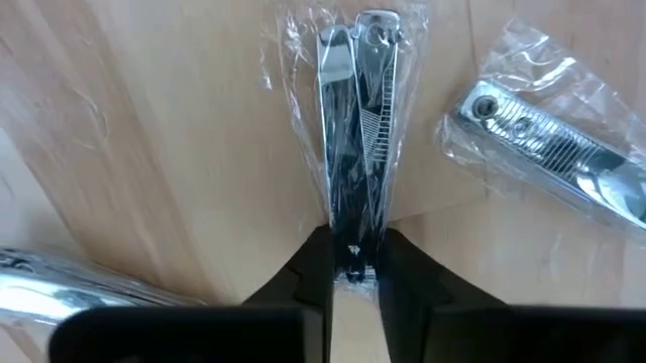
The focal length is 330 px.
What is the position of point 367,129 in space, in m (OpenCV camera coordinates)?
(0.011, -0.014, 0.087)

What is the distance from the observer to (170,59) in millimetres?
78

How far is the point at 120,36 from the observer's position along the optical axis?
0.248 feet

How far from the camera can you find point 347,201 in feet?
0.306

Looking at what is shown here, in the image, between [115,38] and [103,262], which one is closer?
[115,38]

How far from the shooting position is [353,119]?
86 mm

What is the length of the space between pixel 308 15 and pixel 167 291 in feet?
0.295

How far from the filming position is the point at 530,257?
4.09 inches

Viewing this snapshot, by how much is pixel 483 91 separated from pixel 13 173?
12.5 cm

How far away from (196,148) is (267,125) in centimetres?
2.0

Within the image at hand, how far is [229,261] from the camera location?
10.0 cm

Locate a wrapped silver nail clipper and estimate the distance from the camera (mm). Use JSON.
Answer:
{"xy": [355, 131], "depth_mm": 87}

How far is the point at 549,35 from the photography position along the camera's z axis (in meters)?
0.079

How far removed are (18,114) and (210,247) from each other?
58 millimetres

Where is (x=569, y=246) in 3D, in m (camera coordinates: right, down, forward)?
(0.078, 0.020, 0.103)

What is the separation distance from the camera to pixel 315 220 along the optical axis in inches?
3.76
